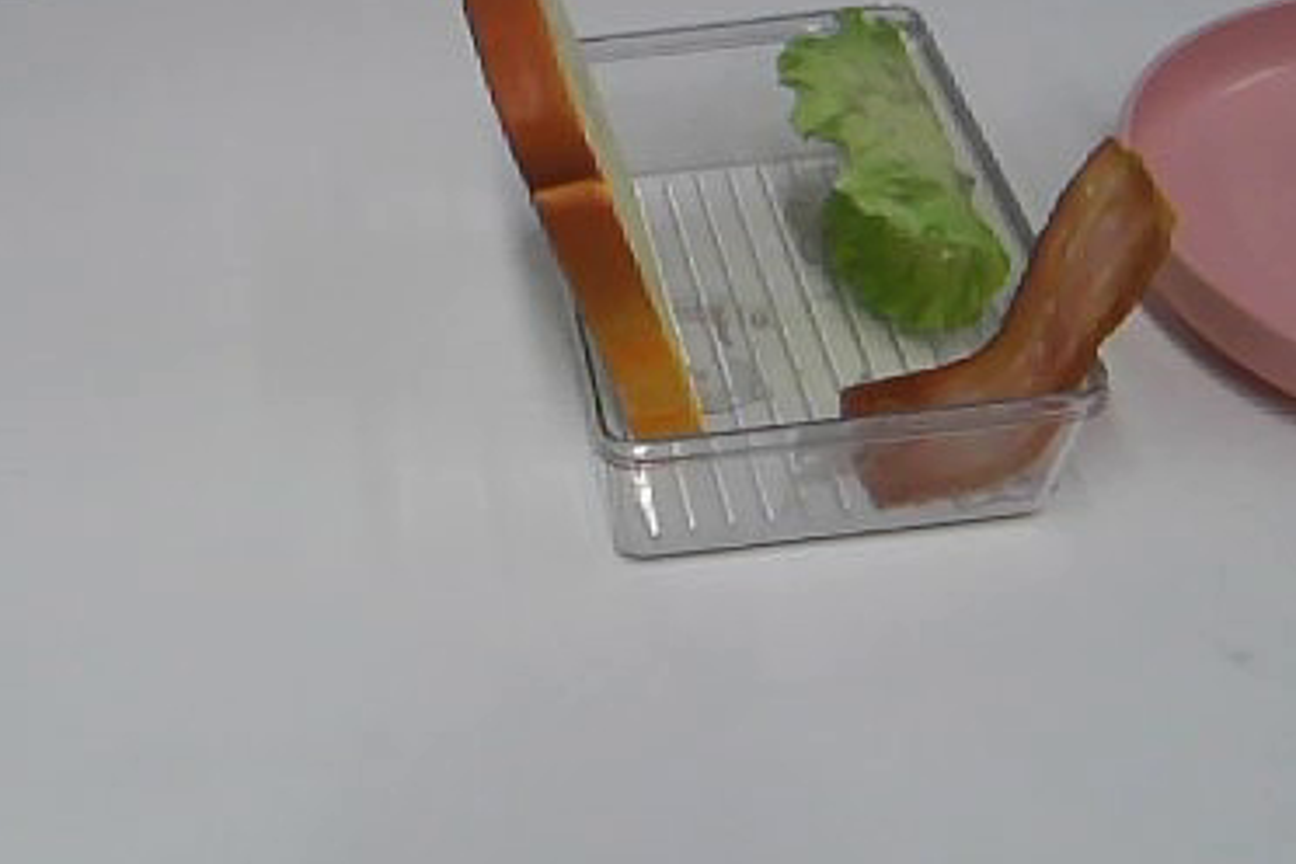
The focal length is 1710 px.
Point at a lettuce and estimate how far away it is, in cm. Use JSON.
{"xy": [911, 245], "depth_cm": 49.2}
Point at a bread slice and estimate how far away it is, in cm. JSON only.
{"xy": [524, 40], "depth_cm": 42.8}
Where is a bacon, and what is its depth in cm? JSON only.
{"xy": [1106, 245], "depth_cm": 44.1}
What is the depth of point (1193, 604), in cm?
45.9
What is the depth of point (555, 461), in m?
0.503
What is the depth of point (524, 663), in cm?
45.5
